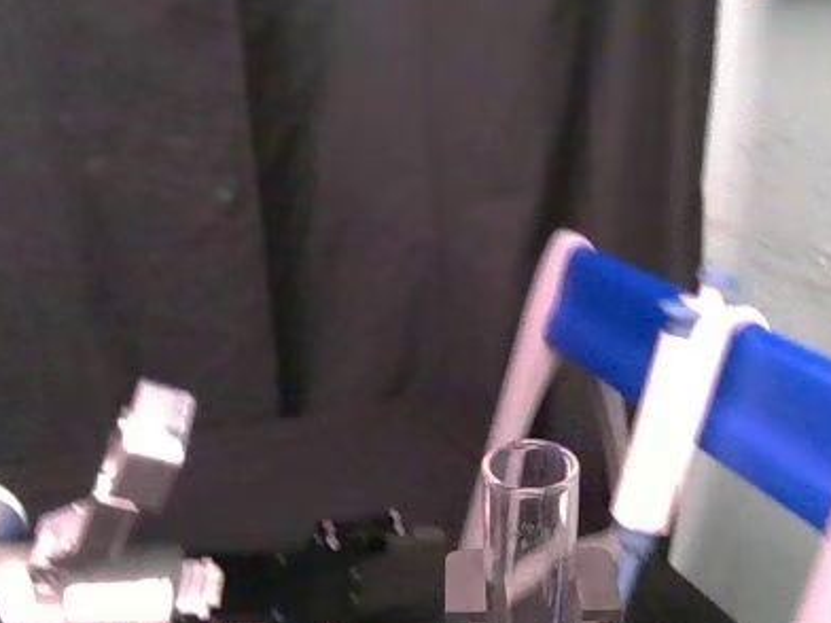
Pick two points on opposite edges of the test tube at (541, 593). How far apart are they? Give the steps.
Actual size ≈ 1.5 cm
Opposite edges: (488, 593), (573, 593)
Size in the image = 573 - 488 = 85 px
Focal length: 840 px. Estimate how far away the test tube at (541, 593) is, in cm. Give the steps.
Depth = focal length × actual size / size in the image = 840 × 1.5 / 85 = 14.8 cm
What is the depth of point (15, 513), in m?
0.464
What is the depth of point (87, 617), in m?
0.420
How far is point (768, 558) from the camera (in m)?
0.982
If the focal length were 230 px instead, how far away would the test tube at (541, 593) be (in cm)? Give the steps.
Depth = focal length × actual size / size in the image = 230 × 1.5 / 85 = 4.1 cm
